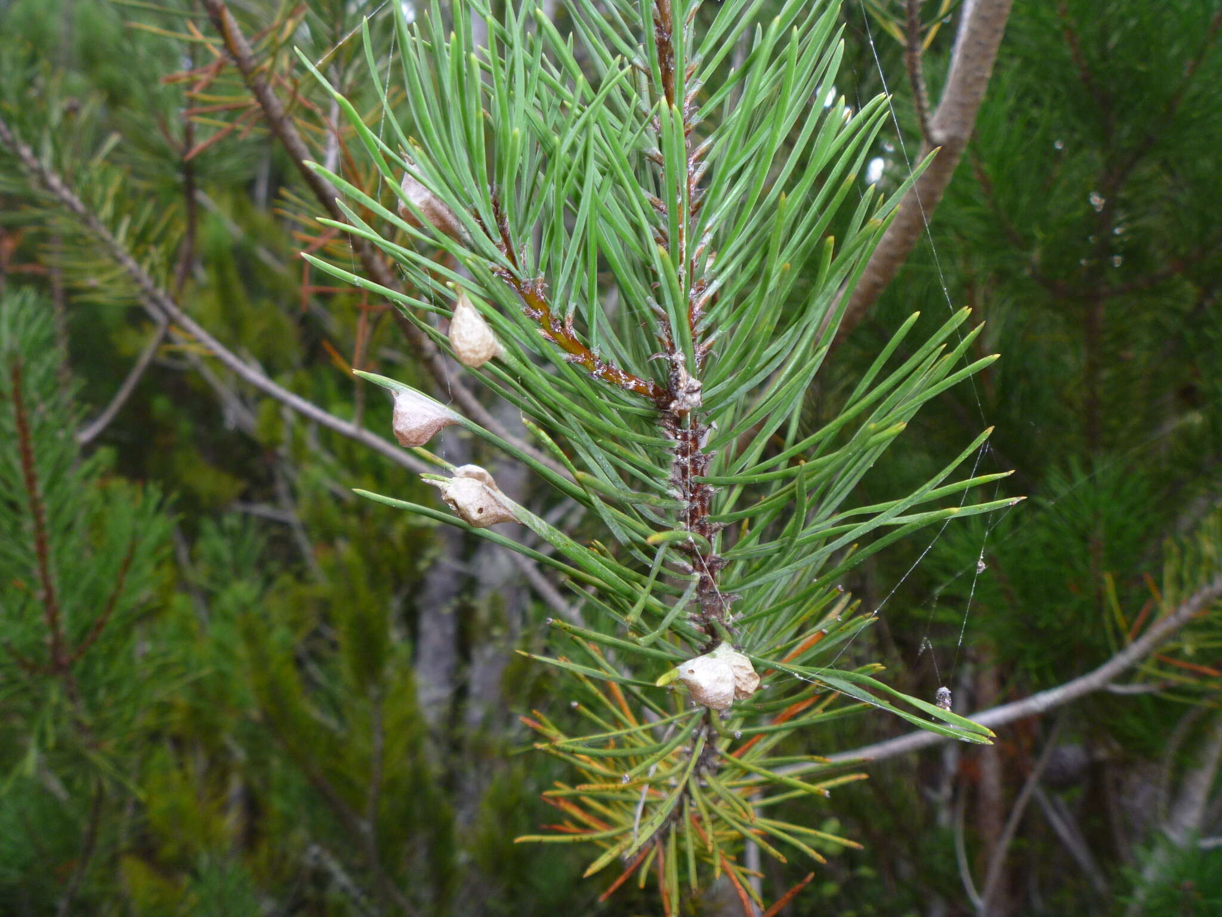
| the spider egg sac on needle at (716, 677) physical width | 14 mm. |
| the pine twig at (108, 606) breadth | 5 mm. |
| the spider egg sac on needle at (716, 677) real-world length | 23 mm. |
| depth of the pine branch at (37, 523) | 471 mm. |
